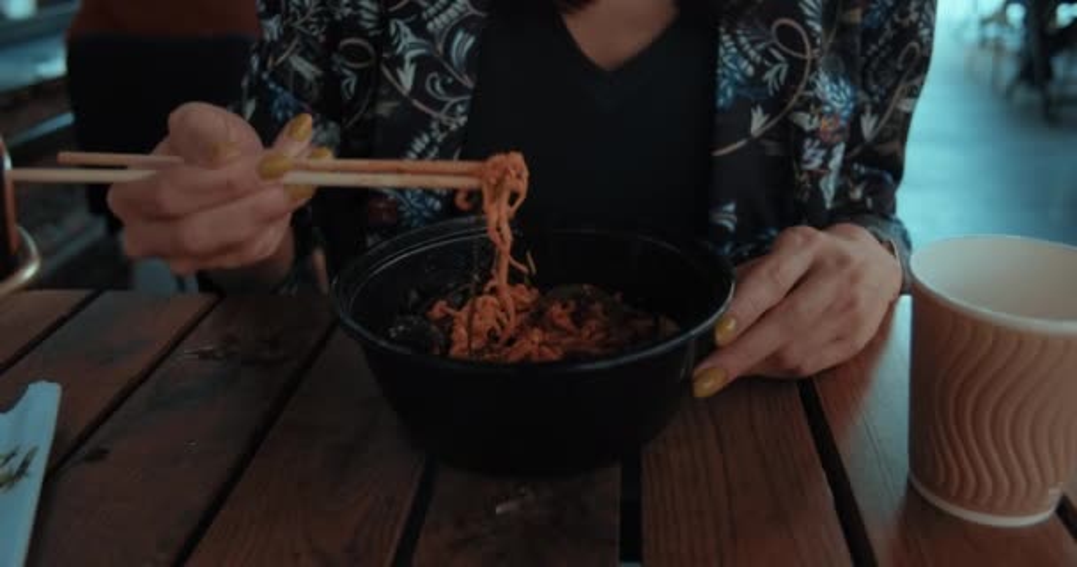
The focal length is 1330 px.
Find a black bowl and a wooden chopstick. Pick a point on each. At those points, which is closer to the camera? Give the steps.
Black bowl: at (535, 392), depth ≈ 53.5 cm
Wooden chopstick: at (302, 163), depth ≈ 61.0 cm
Compare the depths: 53.5 < 61.0
Closer to the camera: black bowl
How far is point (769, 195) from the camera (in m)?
0.82
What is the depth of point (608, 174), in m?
0.85
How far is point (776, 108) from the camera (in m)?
0.80
